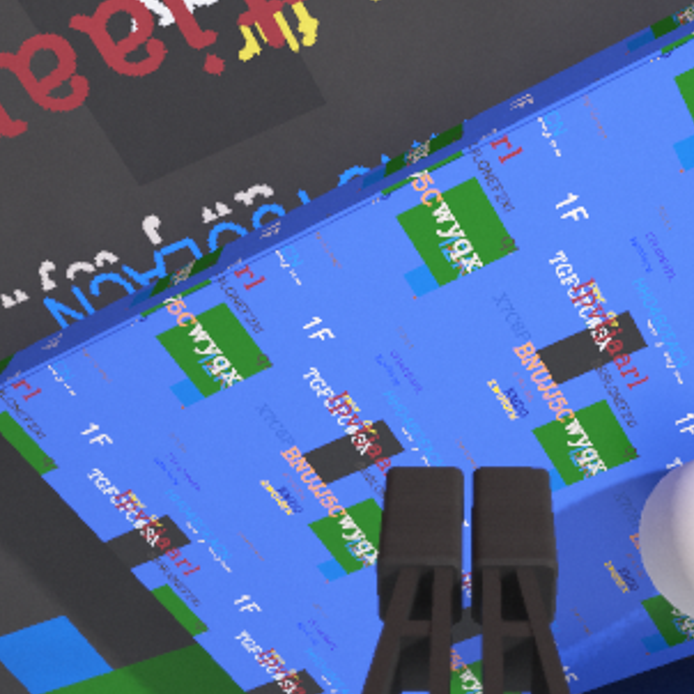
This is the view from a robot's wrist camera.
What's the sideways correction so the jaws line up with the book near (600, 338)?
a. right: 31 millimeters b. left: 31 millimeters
a
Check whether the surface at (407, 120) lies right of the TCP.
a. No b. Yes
a
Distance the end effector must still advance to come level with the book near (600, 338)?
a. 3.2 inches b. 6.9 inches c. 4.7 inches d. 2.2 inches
c
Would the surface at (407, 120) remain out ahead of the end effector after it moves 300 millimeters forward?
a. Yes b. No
b
